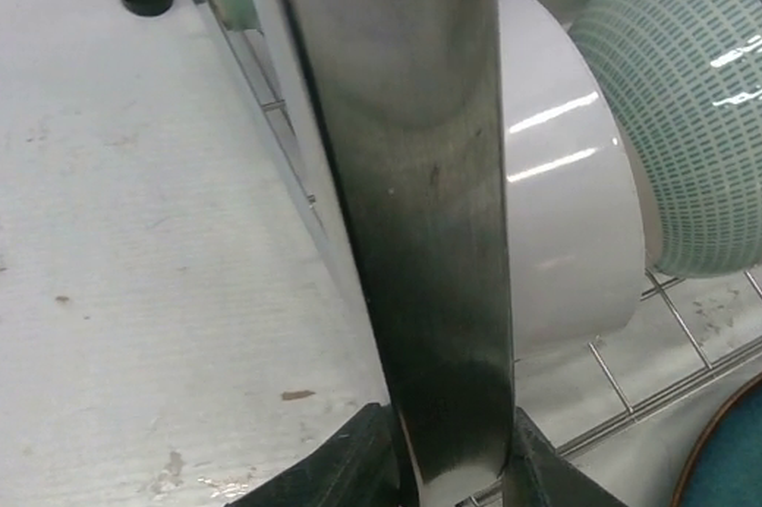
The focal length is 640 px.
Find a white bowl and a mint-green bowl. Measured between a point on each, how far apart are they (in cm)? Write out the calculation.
White bowl: pixel (575, 205), depth ~ 16.2 cm
Mint-green bowl: pixel (690, 59), depth ~ 16.9 cm
Gap in the image plane ~ 5.3 cm
Depth gap = 16.9 - 16.2 = 0.7 cm
Distance = sqrt(gap in the image plane**2 + depth gap**2) = sqrt(5.3**2 + 0.7**2) = 5.3 cm
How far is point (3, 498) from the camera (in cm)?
22.0
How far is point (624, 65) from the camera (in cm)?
17.4
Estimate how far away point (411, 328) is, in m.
0.083
